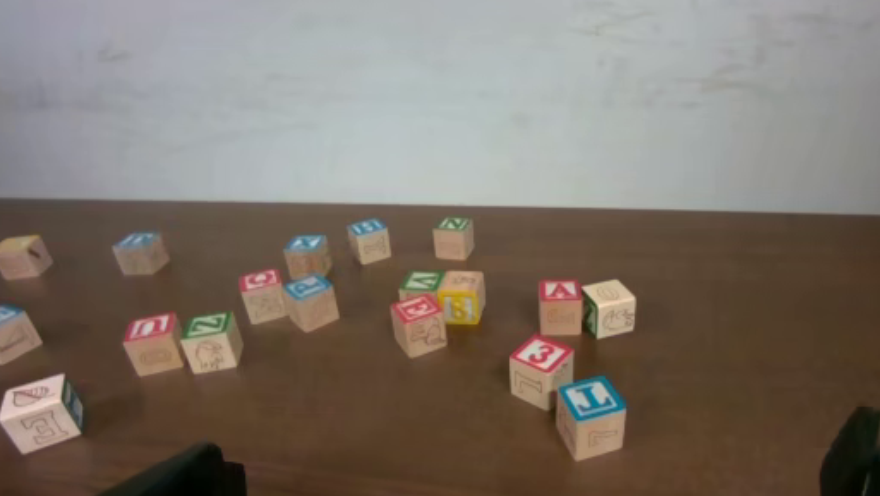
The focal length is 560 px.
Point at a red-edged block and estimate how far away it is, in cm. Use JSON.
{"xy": [541, 361], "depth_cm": 34.4}
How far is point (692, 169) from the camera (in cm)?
58.5
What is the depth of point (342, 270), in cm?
52.1
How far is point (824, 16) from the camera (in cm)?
49.9
